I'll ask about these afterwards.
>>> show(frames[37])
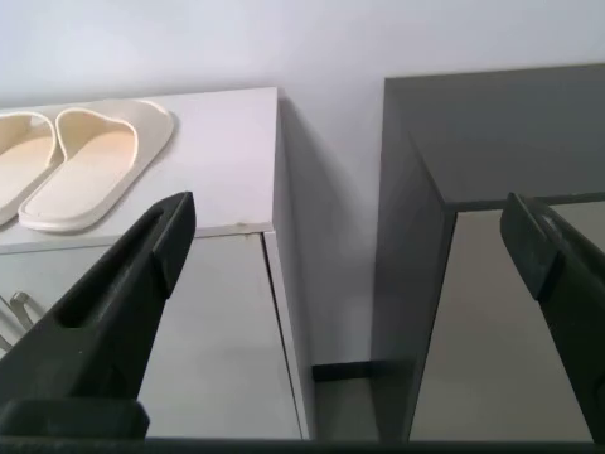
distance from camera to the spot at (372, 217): 0.72 meters
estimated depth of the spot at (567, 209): 0.37 meters
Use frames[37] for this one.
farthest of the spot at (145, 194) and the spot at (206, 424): The spot at (206, 424)
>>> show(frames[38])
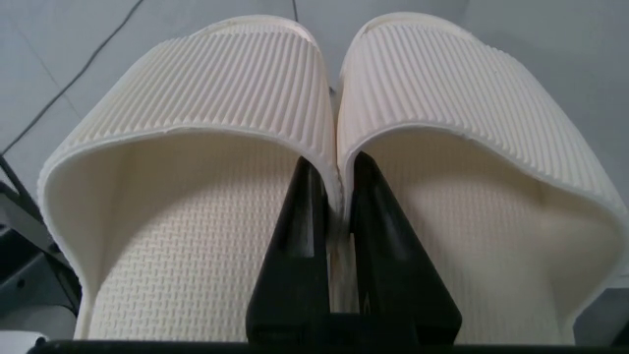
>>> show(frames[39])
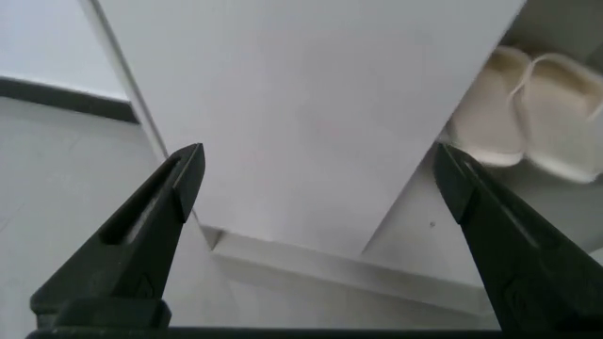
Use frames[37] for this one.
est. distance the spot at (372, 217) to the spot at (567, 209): 0.38 meters
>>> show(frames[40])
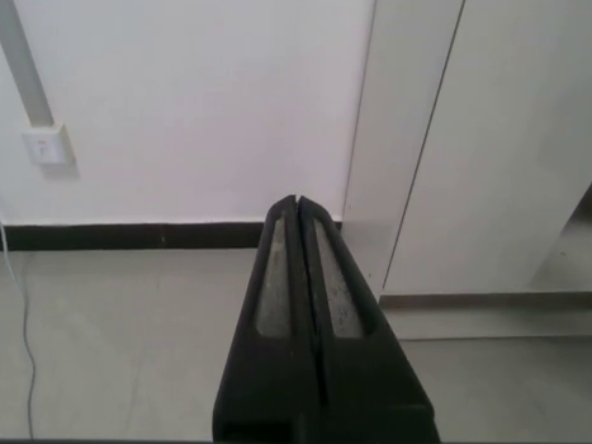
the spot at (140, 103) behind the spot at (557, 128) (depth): 0.15 meters
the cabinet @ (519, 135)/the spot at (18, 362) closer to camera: The cabinet @ (519, 135)
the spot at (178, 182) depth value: 0.67 meters
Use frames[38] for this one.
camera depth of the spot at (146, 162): 0.15 meters
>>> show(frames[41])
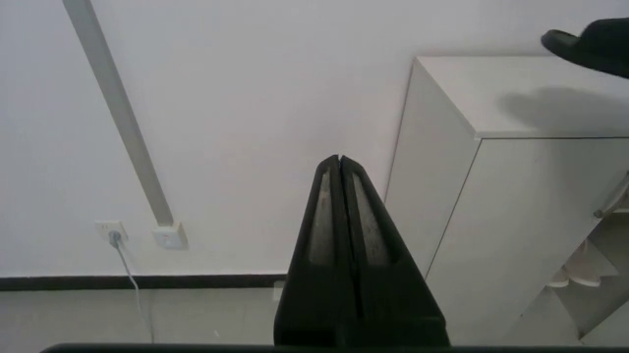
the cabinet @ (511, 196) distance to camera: 0.36 meters
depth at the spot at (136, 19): 0.44 meters
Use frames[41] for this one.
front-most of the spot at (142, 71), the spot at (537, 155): The spot at (537, 155)
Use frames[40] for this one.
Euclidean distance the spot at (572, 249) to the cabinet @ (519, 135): 0.33 meters
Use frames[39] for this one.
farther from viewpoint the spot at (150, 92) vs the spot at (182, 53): The spot at (150, 92)
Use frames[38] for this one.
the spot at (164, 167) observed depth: 0.15 meters
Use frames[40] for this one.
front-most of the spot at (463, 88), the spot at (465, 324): The spot at (463, 88)
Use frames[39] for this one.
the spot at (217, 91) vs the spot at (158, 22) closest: The spot at (158, 22)
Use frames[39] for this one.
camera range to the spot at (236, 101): 0.28 meters
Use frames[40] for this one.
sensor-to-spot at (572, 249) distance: 0.66 meters
